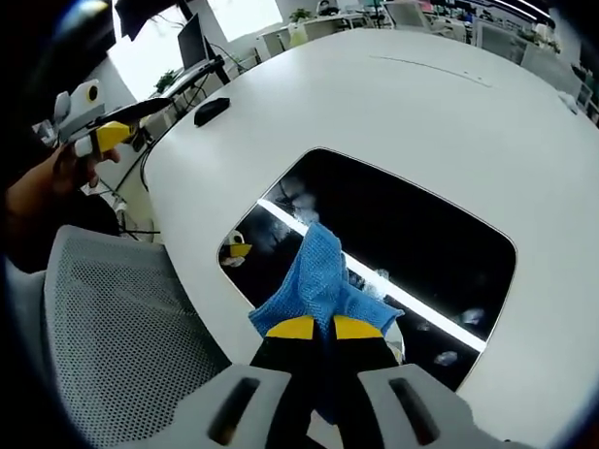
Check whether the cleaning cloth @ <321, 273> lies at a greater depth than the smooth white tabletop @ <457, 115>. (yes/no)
No

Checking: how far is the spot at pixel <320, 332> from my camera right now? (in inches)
3.6 in

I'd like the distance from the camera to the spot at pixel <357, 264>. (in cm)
14.2 cm

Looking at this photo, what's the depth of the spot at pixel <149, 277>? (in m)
0.194 m

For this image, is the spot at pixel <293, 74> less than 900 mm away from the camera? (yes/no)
Yes

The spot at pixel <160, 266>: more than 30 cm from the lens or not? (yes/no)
No

